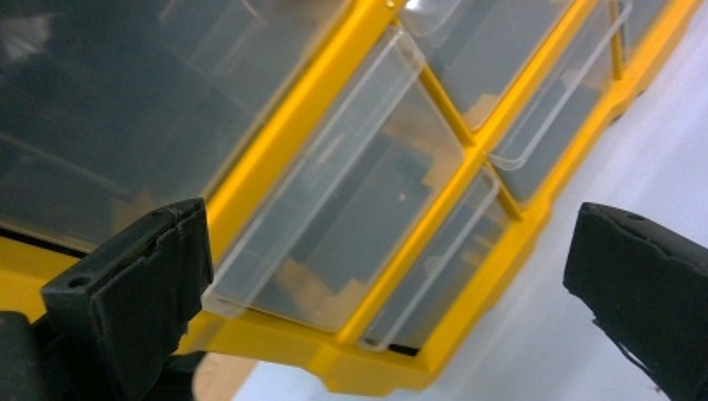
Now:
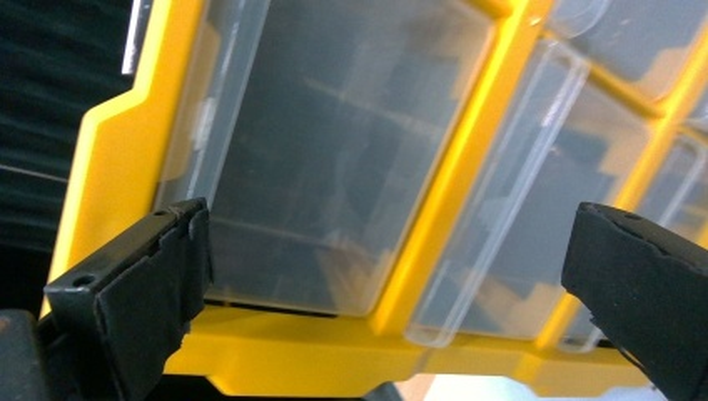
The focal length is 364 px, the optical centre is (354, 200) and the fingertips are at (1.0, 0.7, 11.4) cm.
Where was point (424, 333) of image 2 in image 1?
[220, 303]
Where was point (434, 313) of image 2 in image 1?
[231, 283]
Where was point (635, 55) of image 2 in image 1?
[466, 90]
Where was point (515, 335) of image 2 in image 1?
[320, 325]
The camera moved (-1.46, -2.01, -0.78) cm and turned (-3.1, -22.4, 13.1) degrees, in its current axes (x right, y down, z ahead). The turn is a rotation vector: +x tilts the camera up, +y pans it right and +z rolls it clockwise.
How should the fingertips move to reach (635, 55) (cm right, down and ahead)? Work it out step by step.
Match in image 1: (466, 90)
Lens distortion: small
Without the rotation = (466, 90) rotated by (3.1, 22.4, -13.1) degrees = (616, -6)
Disparity in y = -6 - 55 = -61 px
Pixels from centre = -6 - 200 = -206 px
Depth = (focal length * move down - pixels from centre * move ahead) / disparity = (364 * (-2.01) - (-206) * (-0.78)) / (-61) = (-731.64 - 160.68) / (-61) = -892.32 / (-61) = 14.6 cm
Right of the camera ≈ 11.4 cm
Down from the camera ≈ -5.9 cm
From the fingertips = (right, down, depth) - fingertips = (11.4, -5.9, 14.6) - (1.0, 0.7, 11.4) = (10.4, -6.6, 3.2) cm
Is that point where the fingertips would close? no
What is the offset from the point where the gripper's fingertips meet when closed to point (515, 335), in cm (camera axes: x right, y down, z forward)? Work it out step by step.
Match in image 1: (320, 325)
Lens distortion: small
Without the rotation = (320, 325) rotated by (3.1, 22.4, -13.1) degrees = (493, 297)
Disparity in y = 297 - 335 = -38 px
Pixels from centre = 297 - 200 = 97 px
Depth = (focal length * move down - pixels from centre * move ahead) / disparity = (364 * (-2.01) - 97 * (-0.78)) / (-38) = (-731.64 - (-75.66)) / (-38) = -655.98 / (-38) = 17.3 cm
Right of the camera = (x - centre x) * depth / focal length = (515 - 354) * 17.3 / 364 = 7.7 cm
Down from the camera = (y - centre y) * depth / focal length = (335 - 200) * 17.3 / 364 = 6.4 cm
From the fingertips = (right, down, depth) - fingertips = (7.7, 6.4, 17.3) - (1.0, 0.7, 11.4) = (6.7, 5.7, 5.9) cm
Is that point where the fingertips would close? no
